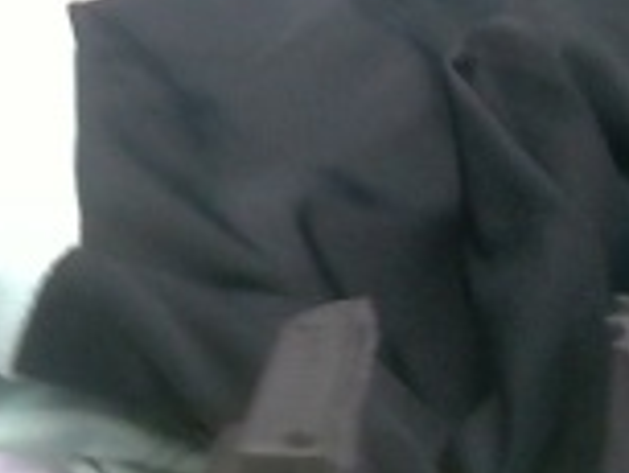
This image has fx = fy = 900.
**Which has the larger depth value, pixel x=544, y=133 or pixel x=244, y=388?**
pixel x=544, y=133

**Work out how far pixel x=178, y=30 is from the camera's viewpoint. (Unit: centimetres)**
around 19.7 cm

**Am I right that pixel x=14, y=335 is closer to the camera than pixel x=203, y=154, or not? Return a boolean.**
true

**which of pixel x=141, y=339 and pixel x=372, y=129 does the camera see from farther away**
pixel x=372, y=129

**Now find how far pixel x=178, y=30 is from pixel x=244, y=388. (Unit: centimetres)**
around 9.4 cm

